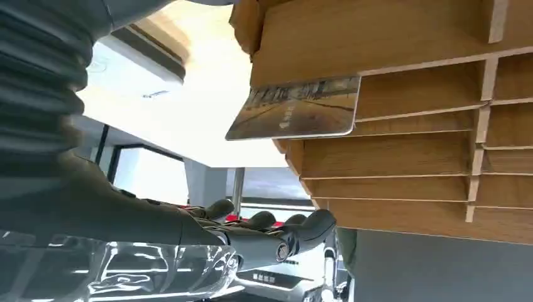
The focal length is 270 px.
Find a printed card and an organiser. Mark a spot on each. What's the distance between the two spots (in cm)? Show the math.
Printed card: at (295, 110), depth: about 11.8 cm
Organiser: at (408, 38), depth: about 11.4 cm
Difference in the image plane: about 5.6 cm
Depth difference = 11.8 - 11.4 = 0.4 cm
Straight-line distance = sqrt(difference in the image plane^2 + depth difference^2) = sqrt(5.6^2 + 0.4^2) = 5.6 cm
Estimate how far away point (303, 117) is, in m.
0.113
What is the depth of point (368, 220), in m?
0.215
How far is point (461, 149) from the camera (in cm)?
15.6
